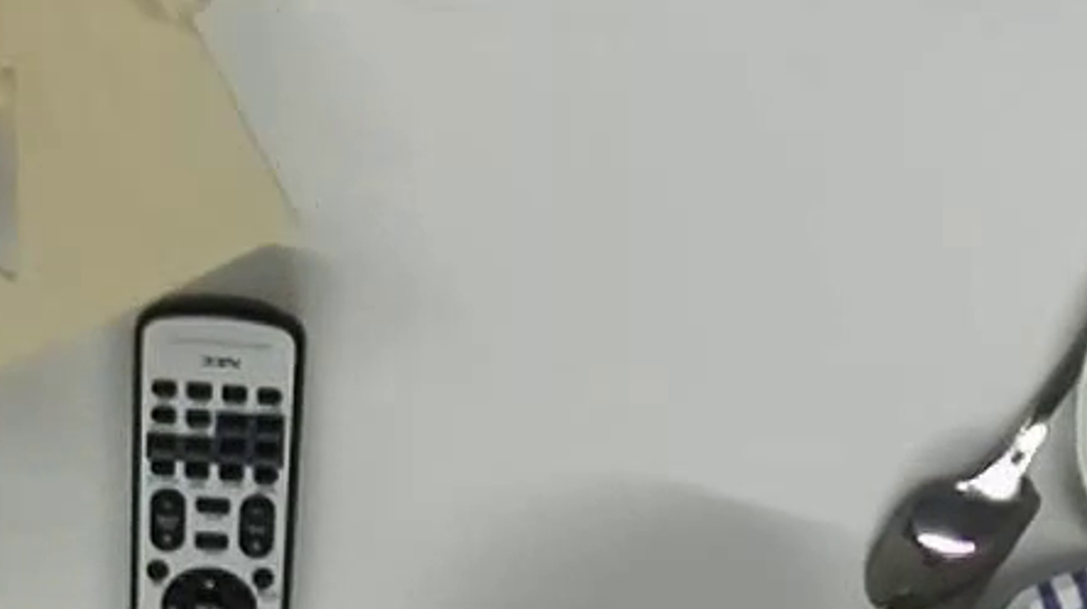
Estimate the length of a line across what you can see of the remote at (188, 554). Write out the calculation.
Real span ≈ 5.3 cm
Endpoints: (122, 553), (296, 558)
Span in the image = √((296 - 122)² + (558 - 553)²) = 174 px
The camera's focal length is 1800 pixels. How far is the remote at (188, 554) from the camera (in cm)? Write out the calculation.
Distance = focal length · real span / span in the image = 1800 · 5.3 / 174 = 54.8 cm
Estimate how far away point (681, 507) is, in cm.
57.5
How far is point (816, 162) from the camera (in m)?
0.53
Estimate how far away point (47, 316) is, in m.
0.41
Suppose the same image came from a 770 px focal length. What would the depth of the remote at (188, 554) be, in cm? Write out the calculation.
Distance = focal length · real span / span in the image = 770 · 5.3 / 174 = 23.5 cm
